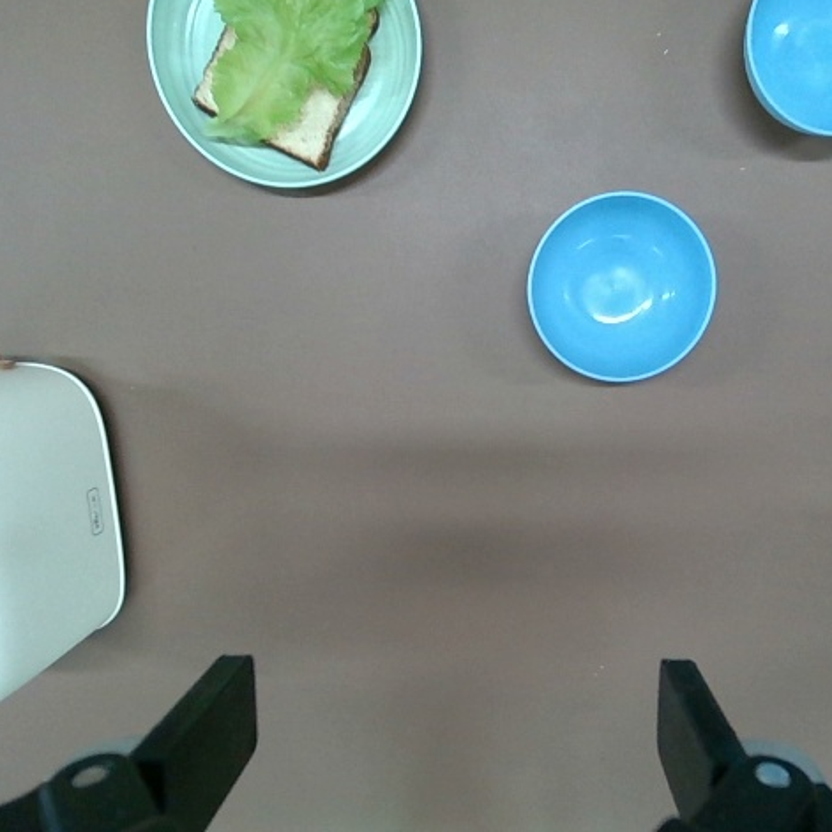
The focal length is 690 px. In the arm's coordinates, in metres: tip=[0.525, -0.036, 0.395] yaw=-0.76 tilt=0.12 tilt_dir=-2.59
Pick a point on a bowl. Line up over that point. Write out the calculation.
Bowl: pixel (622, 288)
Where the gripper would land: (505, 392)
Offset right in the picture ≈ 0.092 m
Offset up in the picture ≈ 0.080 m
Picture right, in the arm's axes = (cos(yaw), sin(yaw)) = (cos(-0.76), sin(-0.76)) = (0.725, -0.689)
Picture up, in the arm's axes = (-sin(yaw), cos(yaw)) = (0.689, 0.725)
Move = offset right × picture right + offset up × picture up = 0.092 × (0.725, -0.689) + 0.080 × (0.689, 0.725) = (0.122, -0.005) m
Goal = tip + move = (0.525, -0.036) + (0.122, -0.005) = (0.647, -0.041) m
Distance to move = √(0.122² + (-0.005)²) = 0.122 m
Already lined up (within 0.02 m)? 0.122 ≥ 0.02, so no
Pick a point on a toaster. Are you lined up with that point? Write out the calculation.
Toaster: pixel (29, 566)
Where the gripper would land: (505, 392)
Offset right in the picture ≈ -0.320 m
Offset up in the picture ≈ -0.092 m
Picture right, in the arm's axes = (cos(yaw), sin(yaw)) = (cos(-0.76), sin(-0.76)) = (0.725, -0.689)
Picture up, in the arm's axes = (-sin(yaw), cos(yaw)) = (0.689, 0.725)
Move = offset right × picture right + offset up × picture up = -0.320 × (0.725, -0.689) + (-0.092) × (0.689, 0.725) = (-0.295, 0.154) m
Goal = tip + move = (0.525, -0.036) + (-0.295, 0.154) = (0.230, 0.118) m
Distance to move = √((-0.295)² + 0.154²) = 0.333 m
Lined up (within 0.02 m)? 0.333 ≥ 0.02, so no
